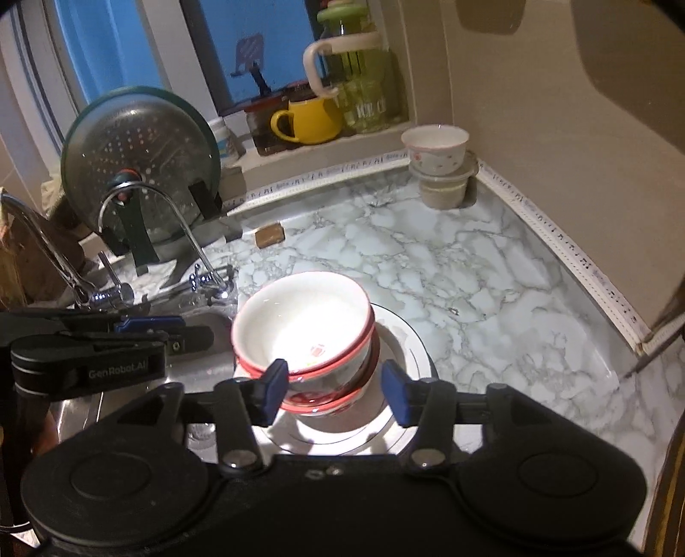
Please verify whether the lens is less than 30 in from point (137,142).
1: Yes
2: No
1
Estimate, in the real 3D scene, the distance from point (582,304) to point (475,151).
1: 12.8 in
2: 47.1 in
3: 24.5 in
4: 6.7 in
1
For this image, is the camera closer to point (84,357) or not, when compared with point (329,285)?
1: No
2: Yes
2
how far away is point (388,231) from the camera in this shot
1: 9.9 in
2: 40.5 in
3: 20.1 in
3
the depth at point (475,151)?
1: 19.2 in
2: 4.7 in
3: 2.3 in
4: 9.5 in
1
